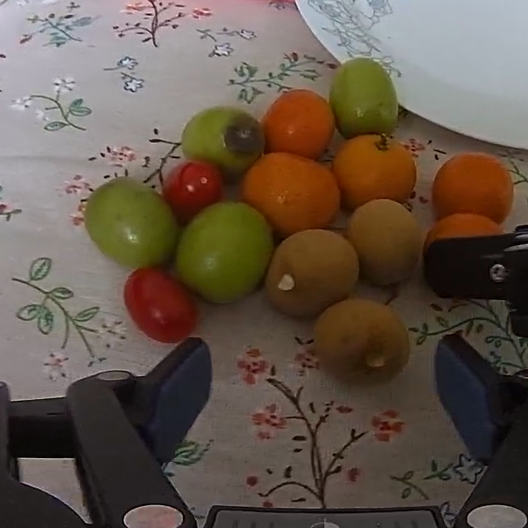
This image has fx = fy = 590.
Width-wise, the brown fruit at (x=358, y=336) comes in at 28 millimeters.
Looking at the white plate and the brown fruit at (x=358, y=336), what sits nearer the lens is the brown fruit.
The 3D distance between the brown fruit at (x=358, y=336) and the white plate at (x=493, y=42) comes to 204 millimeters.
